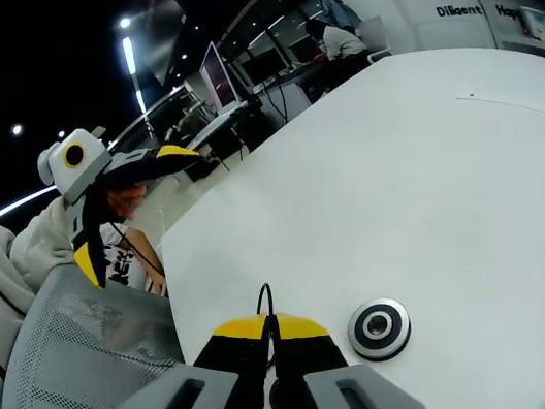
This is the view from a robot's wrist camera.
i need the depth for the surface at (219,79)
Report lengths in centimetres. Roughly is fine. The depth is 67 centimetres.
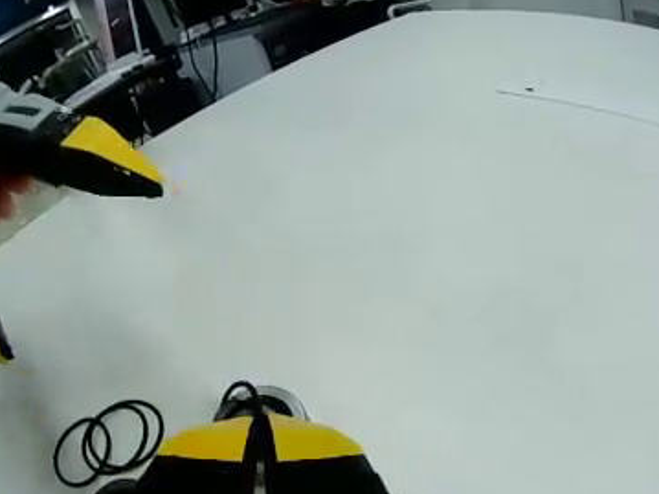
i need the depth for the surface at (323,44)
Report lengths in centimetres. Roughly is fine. The depth is 191 centimetres.
